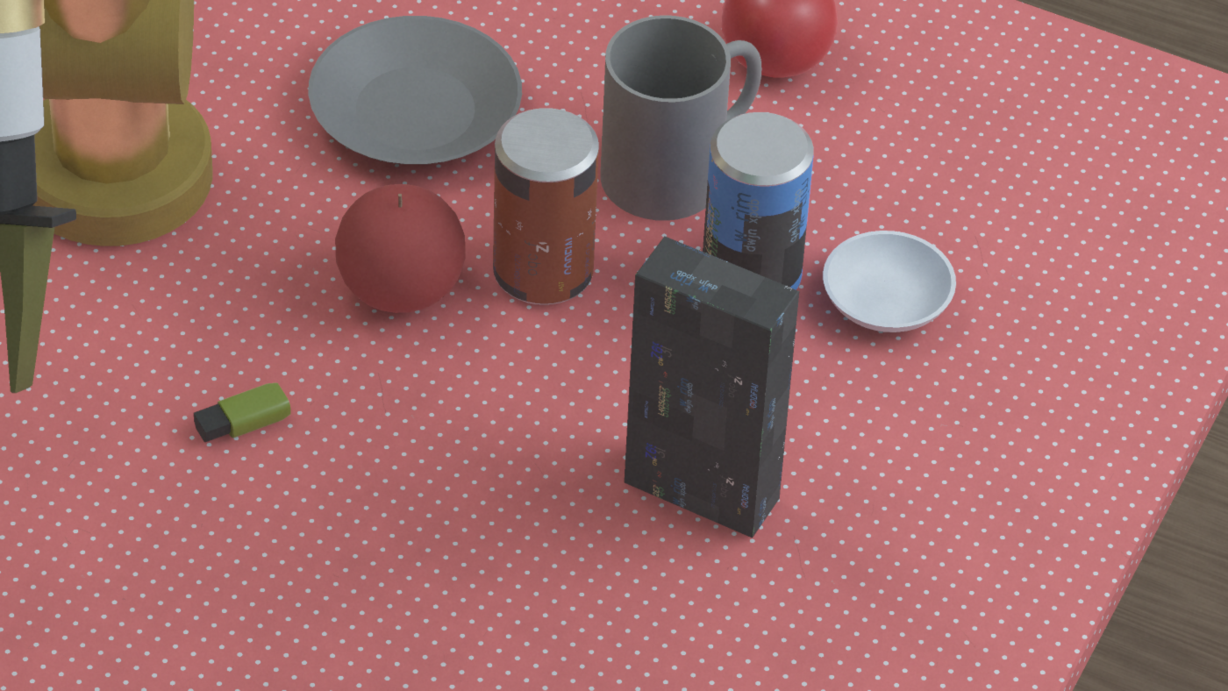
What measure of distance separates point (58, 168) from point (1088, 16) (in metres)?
1.494

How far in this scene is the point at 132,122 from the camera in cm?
269.0

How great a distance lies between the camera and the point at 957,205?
278.6 cm

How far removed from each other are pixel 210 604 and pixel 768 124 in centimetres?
47.3

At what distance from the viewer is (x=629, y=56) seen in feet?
9.031

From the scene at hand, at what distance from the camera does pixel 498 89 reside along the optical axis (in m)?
2.827

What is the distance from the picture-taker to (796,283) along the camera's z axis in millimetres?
2716

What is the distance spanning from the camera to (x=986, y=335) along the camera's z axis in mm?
2707

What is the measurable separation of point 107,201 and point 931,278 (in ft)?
1.773

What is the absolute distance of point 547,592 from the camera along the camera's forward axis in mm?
2549

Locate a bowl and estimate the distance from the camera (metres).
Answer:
(888, 281), 2.731 metres

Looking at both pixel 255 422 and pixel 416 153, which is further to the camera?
pixel 416 153

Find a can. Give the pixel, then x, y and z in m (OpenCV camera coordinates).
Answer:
(760,195), at (0.092, -0.095, 2.634)

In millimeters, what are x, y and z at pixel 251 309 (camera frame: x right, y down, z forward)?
(-235, -24, 2701)

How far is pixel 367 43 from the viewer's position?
112.17 inches

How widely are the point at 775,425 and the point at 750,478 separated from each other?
0.038 metres

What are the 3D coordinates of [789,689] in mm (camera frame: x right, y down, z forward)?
(106, 207, 2505)
